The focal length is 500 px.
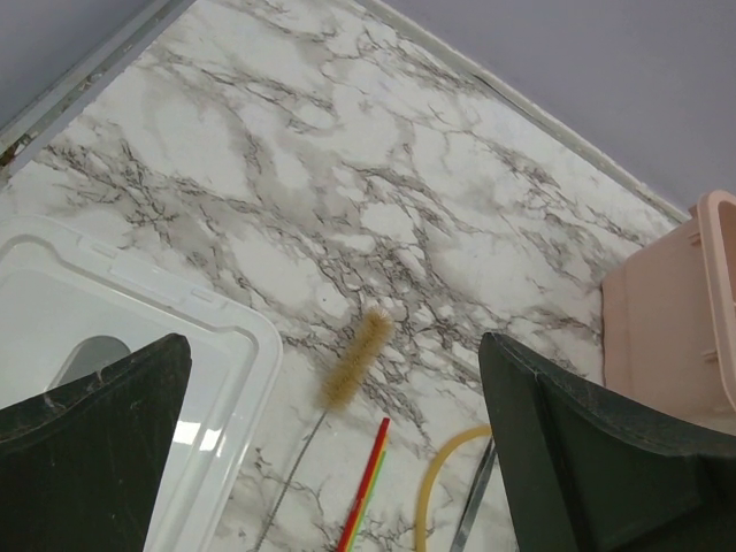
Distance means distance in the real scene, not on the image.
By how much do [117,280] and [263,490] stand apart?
0.175m

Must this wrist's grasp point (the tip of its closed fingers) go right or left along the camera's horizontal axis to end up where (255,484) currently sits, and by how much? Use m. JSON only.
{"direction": "left", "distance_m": 0.067}

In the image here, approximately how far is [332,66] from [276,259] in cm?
23.6

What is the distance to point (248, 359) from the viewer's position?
355 mm

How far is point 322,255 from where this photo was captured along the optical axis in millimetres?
425

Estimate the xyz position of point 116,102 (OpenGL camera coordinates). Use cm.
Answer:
(-20.6, 14.2, -40.4)

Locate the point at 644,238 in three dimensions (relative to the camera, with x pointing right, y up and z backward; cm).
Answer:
(34.3, 4.6, -61.9)

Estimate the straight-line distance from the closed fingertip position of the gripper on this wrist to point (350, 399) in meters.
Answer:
0.239

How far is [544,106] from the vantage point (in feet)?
2.116

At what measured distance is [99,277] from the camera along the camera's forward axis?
0.333 meters

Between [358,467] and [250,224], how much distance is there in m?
0.209

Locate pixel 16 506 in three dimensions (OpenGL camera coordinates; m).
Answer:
(-0.051, -0.034, -0.071)

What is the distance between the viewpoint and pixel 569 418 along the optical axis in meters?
0.090

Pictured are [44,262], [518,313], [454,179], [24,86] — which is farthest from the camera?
[454,179]

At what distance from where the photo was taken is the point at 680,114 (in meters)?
0.593

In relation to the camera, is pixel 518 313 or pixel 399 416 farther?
pixel 518 313

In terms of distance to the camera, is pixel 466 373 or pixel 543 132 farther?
pixel 543 132

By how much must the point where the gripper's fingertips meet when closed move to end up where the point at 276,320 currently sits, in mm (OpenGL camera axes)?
(-62, -14, -238)

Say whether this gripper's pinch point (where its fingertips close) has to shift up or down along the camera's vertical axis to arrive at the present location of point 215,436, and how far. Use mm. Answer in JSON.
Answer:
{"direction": "down", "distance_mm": 85}

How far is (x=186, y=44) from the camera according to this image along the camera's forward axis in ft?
1.492

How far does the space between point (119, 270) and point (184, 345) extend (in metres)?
0.232

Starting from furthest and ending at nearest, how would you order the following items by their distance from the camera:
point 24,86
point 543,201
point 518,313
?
point 543,201
point 518,313
point 24,86

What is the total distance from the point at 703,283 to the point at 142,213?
451 mm

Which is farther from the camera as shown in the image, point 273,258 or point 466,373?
point 466,373

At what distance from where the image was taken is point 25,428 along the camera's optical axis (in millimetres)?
77

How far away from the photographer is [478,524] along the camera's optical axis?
15.27 inches

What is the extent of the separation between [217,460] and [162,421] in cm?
21.7
